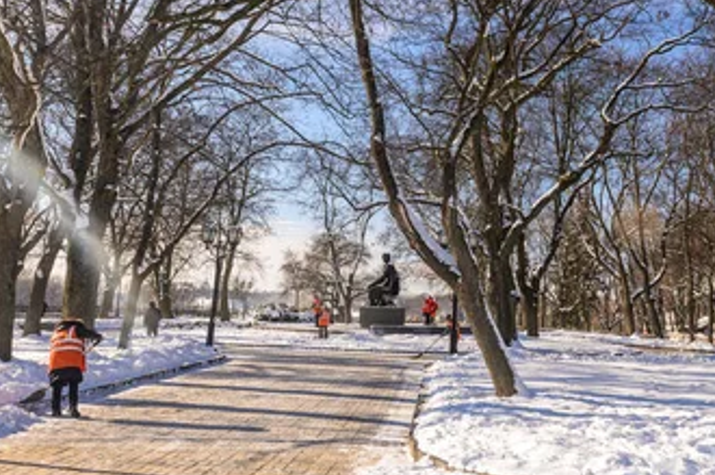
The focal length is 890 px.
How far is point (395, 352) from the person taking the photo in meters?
30.0

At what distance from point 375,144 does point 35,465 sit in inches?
276

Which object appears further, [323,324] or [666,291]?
[666,291]

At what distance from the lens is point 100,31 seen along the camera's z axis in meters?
16.1

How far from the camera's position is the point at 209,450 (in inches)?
396

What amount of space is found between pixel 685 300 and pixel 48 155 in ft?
172

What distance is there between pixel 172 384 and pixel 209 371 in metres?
3.42

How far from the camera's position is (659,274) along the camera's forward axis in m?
43.2

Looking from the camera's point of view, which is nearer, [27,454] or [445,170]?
[27,454]

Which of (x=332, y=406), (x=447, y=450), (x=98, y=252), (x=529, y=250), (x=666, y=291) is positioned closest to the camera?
(x=447, y=450)

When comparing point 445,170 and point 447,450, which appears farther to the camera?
point 445,170

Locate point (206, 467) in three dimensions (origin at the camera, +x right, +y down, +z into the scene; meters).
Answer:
(-1.45, 2.22, 9.02)

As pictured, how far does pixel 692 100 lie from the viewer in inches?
804

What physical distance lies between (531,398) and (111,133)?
9.95 metres

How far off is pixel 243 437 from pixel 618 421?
4.47 meters

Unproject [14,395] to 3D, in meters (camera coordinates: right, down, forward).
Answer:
(-4.96, 2.27, 13.62)

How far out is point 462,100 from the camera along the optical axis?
16689 mm

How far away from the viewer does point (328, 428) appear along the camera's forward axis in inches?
470

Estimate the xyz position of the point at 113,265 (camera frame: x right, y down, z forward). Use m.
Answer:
(-12.67, 1.40, 48.03)

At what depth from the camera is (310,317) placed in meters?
65.1

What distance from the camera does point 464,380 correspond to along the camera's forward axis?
16788 mm

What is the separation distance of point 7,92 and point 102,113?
2129 mm

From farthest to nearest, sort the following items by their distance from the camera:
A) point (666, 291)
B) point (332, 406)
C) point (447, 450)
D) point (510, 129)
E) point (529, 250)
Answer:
point (666, 291) → point (529, 250) → point (510, 129) → point (332, 406) → point (447, 450)
